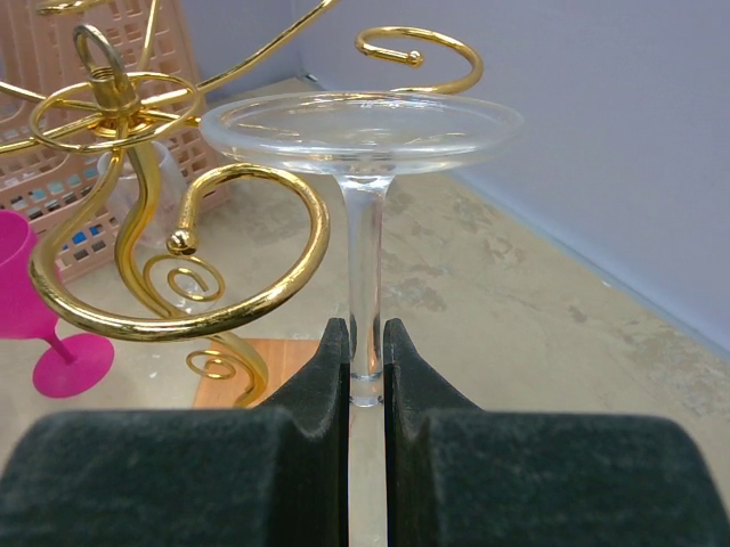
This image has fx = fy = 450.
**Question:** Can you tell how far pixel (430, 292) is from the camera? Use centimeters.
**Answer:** 51.9

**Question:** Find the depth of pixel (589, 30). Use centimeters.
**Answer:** 45.8

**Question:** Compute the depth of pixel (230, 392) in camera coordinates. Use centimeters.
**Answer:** 40.7

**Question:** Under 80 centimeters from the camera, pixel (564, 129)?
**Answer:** yes

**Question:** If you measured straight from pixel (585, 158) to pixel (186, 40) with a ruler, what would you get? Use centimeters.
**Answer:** 46.6

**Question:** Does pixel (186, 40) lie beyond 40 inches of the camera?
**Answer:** no

